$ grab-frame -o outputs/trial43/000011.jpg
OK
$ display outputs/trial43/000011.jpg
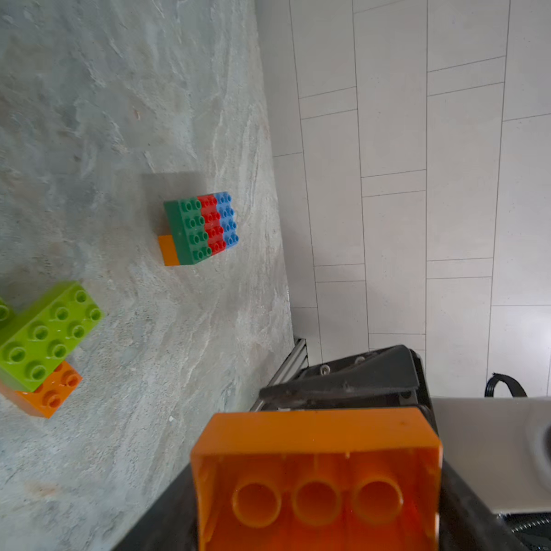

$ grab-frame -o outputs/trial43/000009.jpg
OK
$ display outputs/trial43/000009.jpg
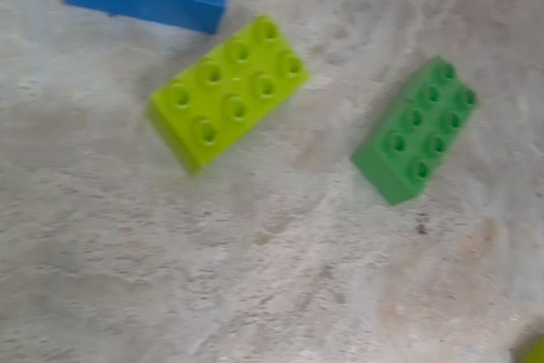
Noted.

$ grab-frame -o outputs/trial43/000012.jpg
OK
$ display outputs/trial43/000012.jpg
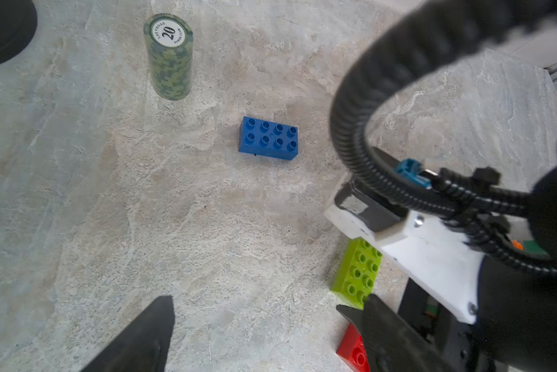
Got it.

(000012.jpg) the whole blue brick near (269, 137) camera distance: 10 inches.
